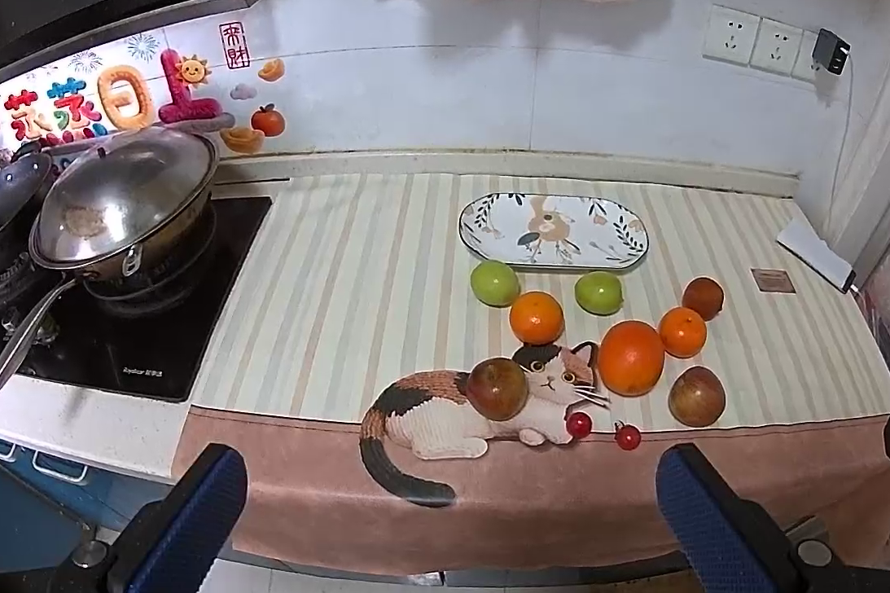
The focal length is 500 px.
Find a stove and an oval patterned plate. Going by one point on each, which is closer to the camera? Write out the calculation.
Stove: pixel (113, 310), depth ≈ 63.3 cm
Oval patterned plate: pixel (551, 230), depth ≈ 73.4 cm
Depths: 63.3 < 73.4
Answer: stove
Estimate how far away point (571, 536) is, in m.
0.506
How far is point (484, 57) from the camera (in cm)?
69.5
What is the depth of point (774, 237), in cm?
74.1
